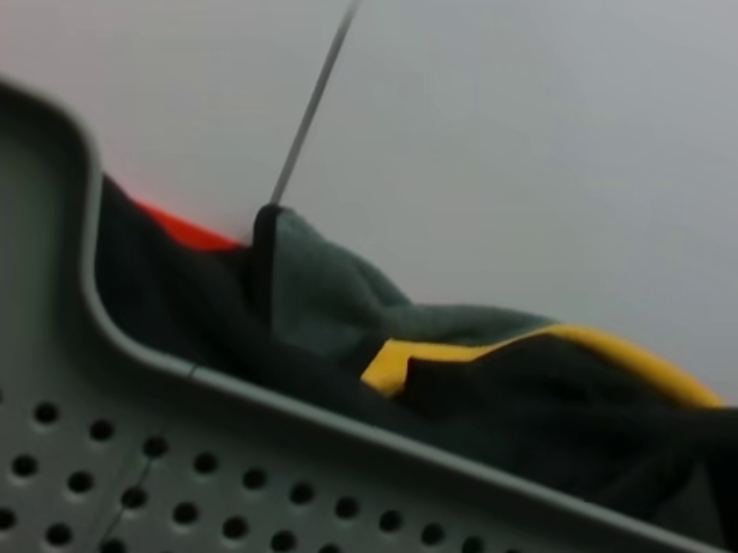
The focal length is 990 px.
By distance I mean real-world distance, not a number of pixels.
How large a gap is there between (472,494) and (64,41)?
0.329m

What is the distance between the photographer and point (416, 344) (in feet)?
1.396

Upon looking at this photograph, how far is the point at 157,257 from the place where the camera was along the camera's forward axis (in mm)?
201

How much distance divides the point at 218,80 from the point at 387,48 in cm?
8.7

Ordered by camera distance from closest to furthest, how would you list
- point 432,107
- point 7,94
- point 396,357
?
point 7,94 < point 396,357 < point 432,107

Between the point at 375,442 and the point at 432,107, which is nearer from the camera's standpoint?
the point at 375,442

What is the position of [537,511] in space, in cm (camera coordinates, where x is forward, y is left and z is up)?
(22.3, -3.8, -5.2)

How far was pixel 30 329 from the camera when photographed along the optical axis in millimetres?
182

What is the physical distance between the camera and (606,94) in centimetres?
53.1

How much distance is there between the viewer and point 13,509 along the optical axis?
0.601 feet

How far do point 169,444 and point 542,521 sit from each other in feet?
0.285

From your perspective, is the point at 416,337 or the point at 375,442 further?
the point at 416,337

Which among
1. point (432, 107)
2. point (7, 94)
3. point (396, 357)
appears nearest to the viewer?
point (7, 94)

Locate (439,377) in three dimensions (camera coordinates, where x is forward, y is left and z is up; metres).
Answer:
(0.357, -0.025, -0.036)

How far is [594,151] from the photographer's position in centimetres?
53.3

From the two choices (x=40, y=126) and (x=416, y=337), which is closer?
(x=40, y=126)

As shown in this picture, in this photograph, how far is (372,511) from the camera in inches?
8.17

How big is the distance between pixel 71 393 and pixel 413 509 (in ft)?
0.245

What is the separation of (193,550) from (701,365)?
41.9 cm

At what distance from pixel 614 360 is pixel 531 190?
0.471ft

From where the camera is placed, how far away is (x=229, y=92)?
19.19 inches

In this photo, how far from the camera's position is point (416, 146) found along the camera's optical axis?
0.511 metres

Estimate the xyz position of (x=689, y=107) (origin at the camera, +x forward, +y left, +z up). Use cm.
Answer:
(54.0, -17.3, 9.1)
